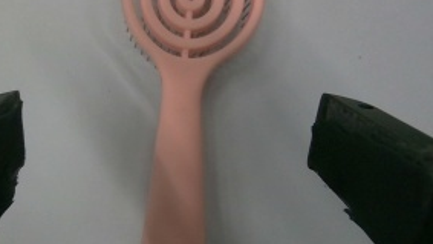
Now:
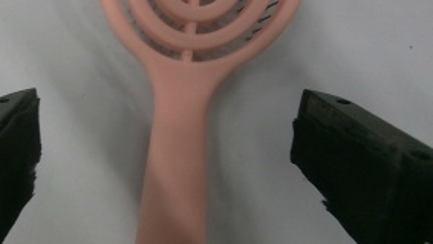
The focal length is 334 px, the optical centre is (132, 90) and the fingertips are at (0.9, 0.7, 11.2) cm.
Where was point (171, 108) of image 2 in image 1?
[174, 93]
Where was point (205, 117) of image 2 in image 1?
[201, 103]
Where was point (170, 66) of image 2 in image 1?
[173, 61]
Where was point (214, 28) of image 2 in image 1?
[204, 34]
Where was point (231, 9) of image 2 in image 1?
[215, 21]
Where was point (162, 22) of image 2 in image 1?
[167, 30]
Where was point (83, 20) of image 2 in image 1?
[109, 38]
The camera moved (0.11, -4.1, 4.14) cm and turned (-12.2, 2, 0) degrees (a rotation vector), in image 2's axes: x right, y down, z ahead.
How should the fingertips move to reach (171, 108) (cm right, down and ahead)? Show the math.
Same point in image 1: (174, 93)
Lens distortion: small
Corrected for the turn = (174, 93) rotated by (12.2, -2, 0) degrees = (163, 21)
Parallax in y = 21 - 108 = -87 px
Pixels from centre = 21 - 90 = -69 px
Depth = (focal length * move down - pixels from centre * move ahead) / parallax = (334 * (-4.1) - (-69) * 4.14) / (-87) = (-1369.4 - (-285.66)) / (-87) = -1083.74 / (-87) = 12.5 cm
Right of the camera = (x - centre x) * depth / focal length = (171 - 132) * 12.5 / 334 = 1.5 cm
Down from the camera = (y - centre y) * depth / focal length = (108 - 90) * 12.5 / 334 = 0.7 cm
From the fingertips = (right, down, depth) - fingertips = (1.5, 0.7, 12.5) - (0.9, 0.7, 11.2) = (0.6, 0.0, 1.3) cm
Would closing now pinch that exact spot? maybe
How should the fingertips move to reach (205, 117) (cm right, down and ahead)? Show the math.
Same point in image 1: (201, 103)
Lens distortion: small
Corrected for the turn = (201, 103) rotated by (12.2, -2, 0) degrees = (190, 31)
Parallax in y = 31 - 117 = -86 px
Pixels from centre = 31 - 90 = -59 px
Depth = (focal length * move down - pixels from centre * move ahead) / parallax = (334 * (-4.1) - (-59) * 4.14) / (-86) = (-1369.4 - (-244.26)) / (-86) = -1125.14 / (-86) = 13.1 cm
Right of the camera = (x - centre x) * depth / focal length = (205 - 132) * 13.1 / 334 = 2.9 cm
Down from the camera = (y - centre y) * depth / focal length = (117 - 90) * 13.1 / 334 = 1.1 cm
From the fingertips = (right, down, depth) - fingertips = (2.9, 1.1, 13.1) - (0.9, 0.7, 11.2) = (2.0, 0.4, 1.9) cm
Would closing now pinch that exact spot? no
